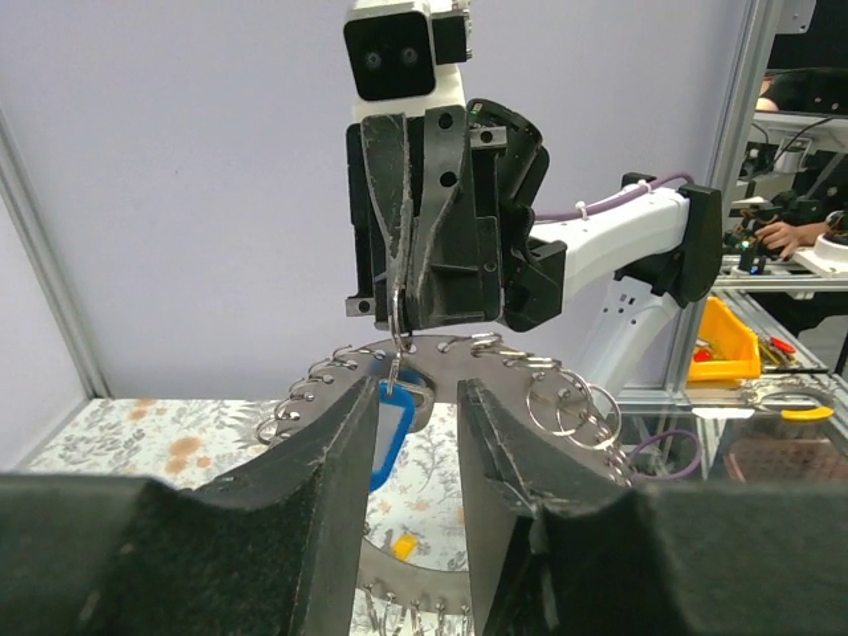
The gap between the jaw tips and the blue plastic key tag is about 0.9 in.
